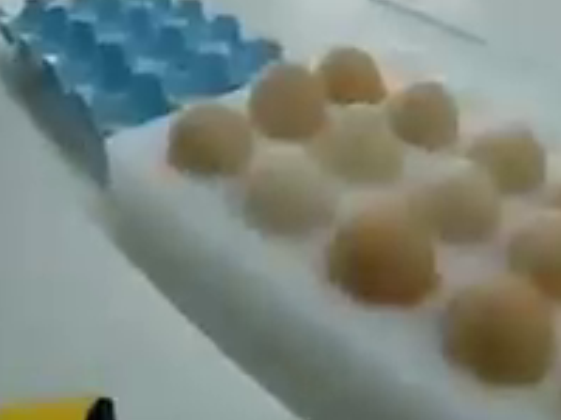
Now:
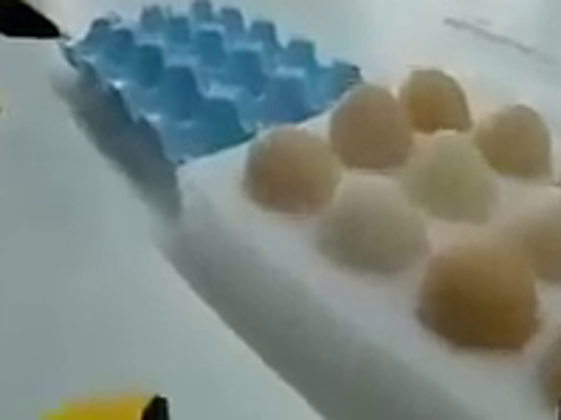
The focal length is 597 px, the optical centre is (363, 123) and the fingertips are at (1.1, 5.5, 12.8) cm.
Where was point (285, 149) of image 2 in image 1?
[206, 122]
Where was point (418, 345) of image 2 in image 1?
[324, 301]
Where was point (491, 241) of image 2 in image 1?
[396, 206]
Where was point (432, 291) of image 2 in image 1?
[338, 252]
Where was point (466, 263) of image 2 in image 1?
[371, 226]
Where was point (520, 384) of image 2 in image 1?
[420, 337]
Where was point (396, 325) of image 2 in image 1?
[304, 283]
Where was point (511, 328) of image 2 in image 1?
[411, 285]
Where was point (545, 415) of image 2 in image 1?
[443, 365]
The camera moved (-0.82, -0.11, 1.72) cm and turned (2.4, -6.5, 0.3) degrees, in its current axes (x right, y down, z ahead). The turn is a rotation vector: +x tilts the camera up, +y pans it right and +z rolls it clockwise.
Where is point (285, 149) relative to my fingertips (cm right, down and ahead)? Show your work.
Same point in image 1: (206, 122)
Lens distortion: small
Without the rotation = (206, 122) rotated by (-2.4, 6.5, -0.3) degrees = (277, 147)
Shift in x = 277 - 285 = -8 px, too small to triangulate
Depth: about 25.3 cm
Right of the camera = (x - centre x) * depth / focal length = (285 - 363) * 25.3 / 597 = -3.3 cm
Down from the camera = (y - centre y) * depth / focal length = (149 - 123) * 25.3 / 597 = 1.1 cm
Offset = (right, down, depth) - fingertips = (-3.3, 1.1, 25.3) - (1.1, 5.5, 12.8) = (-4.4, -4.4, 12.5) cm
Between the fingers? no
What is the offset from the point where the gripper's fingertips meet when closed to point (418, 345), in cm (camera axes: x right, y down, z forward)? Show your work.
Same point in image 1: (324, 301)
Lens distortion: too large to triangulate
Depth: about 18.5 cm
Right of the camera: about 1.8 cm
Down from the camera: about 7.3 cm
Offset = (right, down, depth) - fingertips = (1.8, 7.3, 18.5) - (1.1, 5.5, 12.8) = (0.7, 1.8, 5.7) cm
Between the fingers? no
